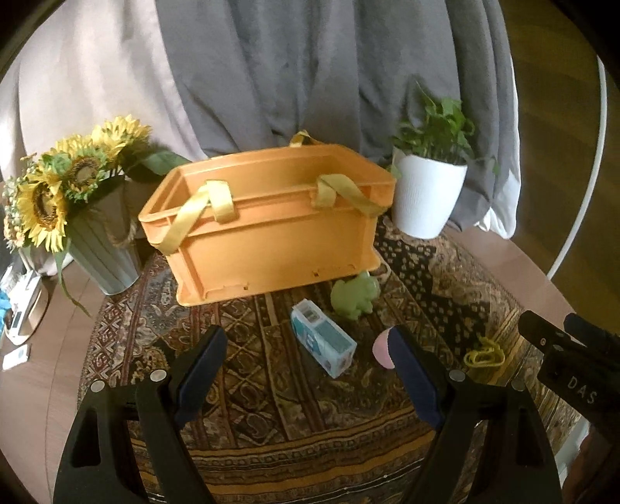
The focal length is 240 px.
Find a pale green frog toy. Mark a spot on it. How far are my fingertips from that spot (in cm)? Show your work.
Where the fingertips would meet: at (306, 325), depth ≈ 13.1 cm
Pale green frog toy: at (355, 296), depth ≈ 27.2 cm
Forward = object depth − fingertip depth = 27.2 − 13.1 = 14.1 cm
Right of the fingertips ≈ 5.6 cm
Down from the fingertips ≈ 0.4 cm
Straight-line distance = √(forward² + right² + down²) = √(14.1² + 5.6² + 0.4²) = 15.2 cm
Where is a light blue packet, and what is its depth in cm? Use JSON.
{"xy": [323, 339], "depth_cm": 20.2}
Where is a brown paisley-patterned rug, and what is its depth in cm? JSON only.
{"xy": [271, 406], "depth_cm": 19.9}
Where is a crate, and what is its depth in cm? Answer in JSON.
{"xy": [271, 236], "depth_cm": 26.6}
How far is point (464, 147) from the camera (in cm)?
30.4
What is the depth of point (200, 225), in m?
0.220
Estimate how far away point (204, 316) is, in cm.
28.1
